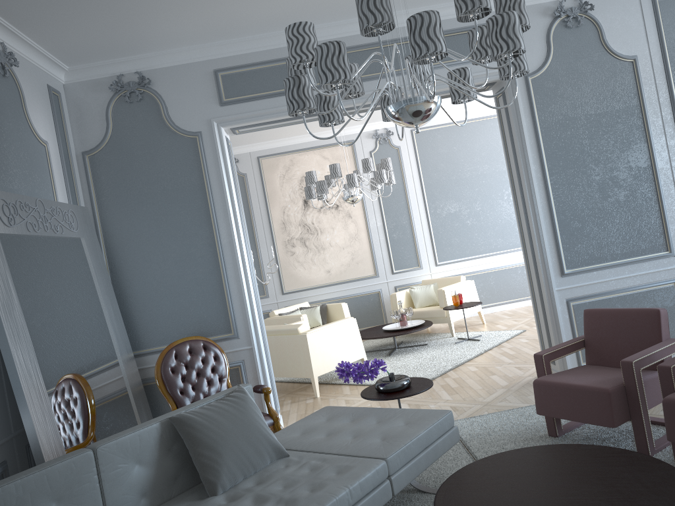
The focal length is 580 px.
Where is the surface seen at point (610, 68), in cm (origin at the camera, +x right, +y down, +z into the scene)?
(193, -123, 413)

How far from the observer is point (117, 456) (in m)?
2.18

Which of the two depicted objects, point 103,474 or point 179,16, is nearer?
point 103,474

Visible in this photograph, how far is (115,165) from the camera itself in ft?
13.1

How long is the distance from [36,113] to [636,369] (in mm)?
3542

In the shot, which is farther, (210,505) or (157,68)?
(157,68)

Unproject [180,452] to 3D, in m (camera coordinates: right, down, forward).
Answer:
(-0.64, 0.86, 2.40)

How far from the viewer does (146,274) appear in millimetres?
3990

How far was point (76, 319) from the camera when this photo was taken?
3.24m

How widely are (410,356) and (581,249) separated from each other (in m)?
2.31

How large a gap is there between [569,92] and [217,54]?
247 centimetres

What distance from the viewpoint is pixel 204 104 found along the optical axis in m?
4.02

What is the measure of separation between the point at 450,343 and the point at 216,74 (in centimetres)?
371

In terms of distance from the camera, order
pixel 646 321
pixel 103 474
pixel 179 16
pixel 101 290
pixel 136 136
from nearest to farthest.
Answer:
pixel 103 474
pixel 646 321
pixel 179 16
pixel 101 290
pixel 136 136

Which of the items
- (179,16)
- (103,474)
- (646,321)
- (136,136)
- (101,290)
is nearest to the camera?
(103,474)

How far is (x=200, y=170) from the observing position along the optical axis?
4.01 meters

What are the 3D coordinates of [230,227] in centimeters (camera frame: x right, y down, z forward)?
(-74, -10, 401)

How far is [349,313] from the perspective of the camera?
7060 mm

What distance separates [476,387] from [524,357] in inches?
34.3

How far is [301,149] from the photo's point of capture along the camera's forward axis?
25.2ft

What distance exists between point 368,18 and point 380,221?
19.2ft

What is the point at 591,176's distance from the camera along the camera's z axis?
4.11m

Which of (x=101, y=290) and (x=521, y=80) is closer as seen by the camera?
(x=101, y=290)
